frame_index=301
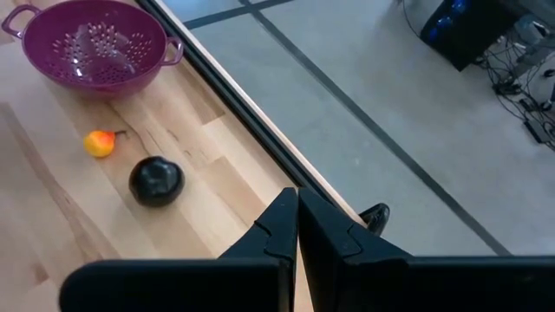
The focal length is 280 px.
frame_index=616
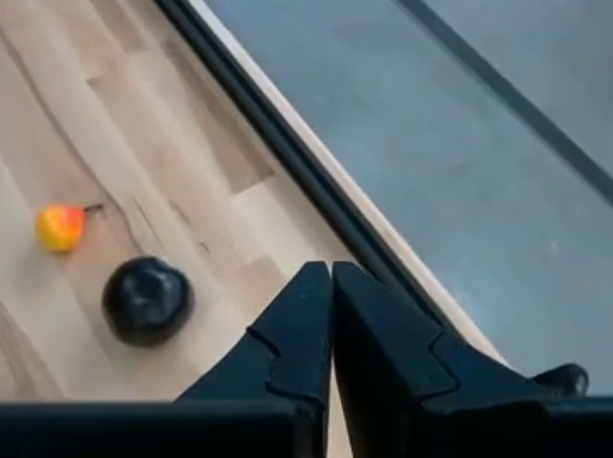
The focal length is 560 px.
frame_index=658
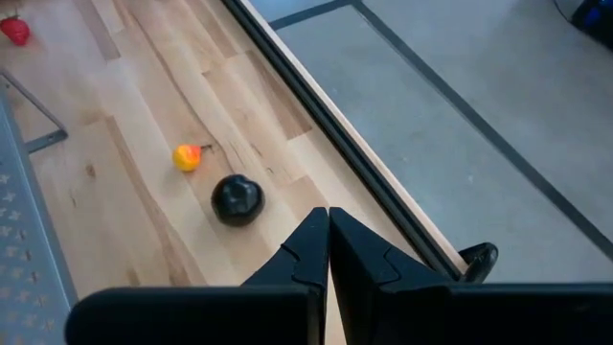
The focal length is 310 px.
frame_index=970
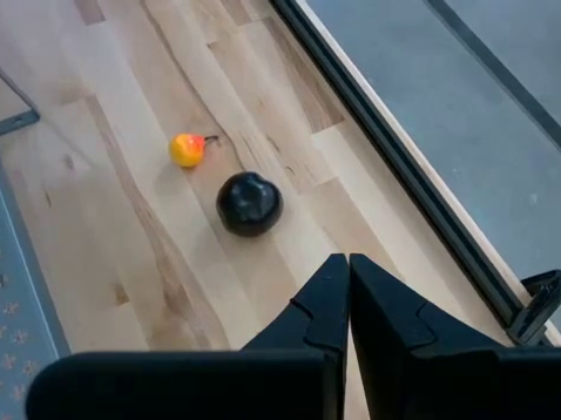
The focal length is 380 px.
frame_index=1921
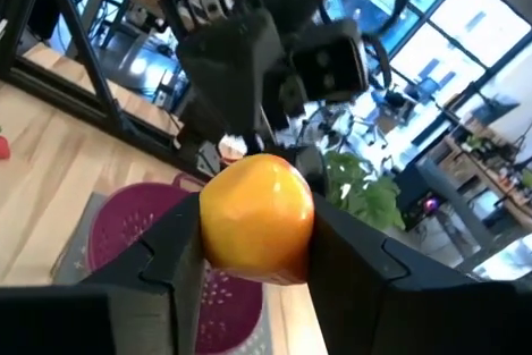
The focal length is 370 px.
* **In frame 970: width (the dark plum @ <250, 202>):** 5.6 cm.
